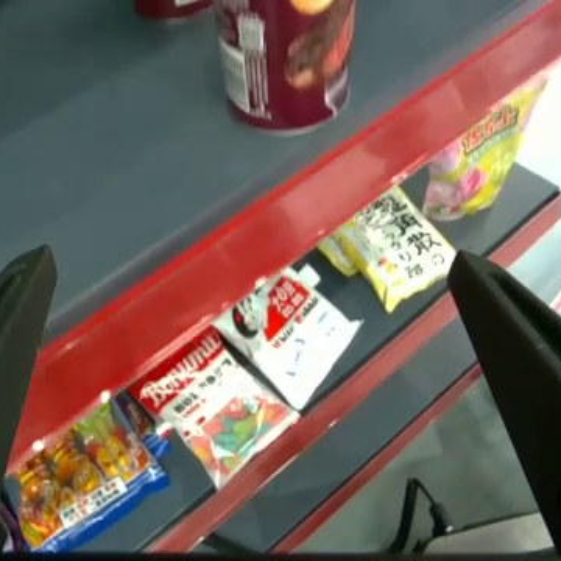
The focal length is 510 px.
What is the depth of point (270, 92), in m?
0.245
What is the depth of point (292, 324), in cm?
63.7
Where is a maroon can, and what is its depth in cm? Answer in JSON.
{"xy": [285, 39], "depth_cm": 21.9}
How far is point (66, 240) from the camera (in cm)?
24.9
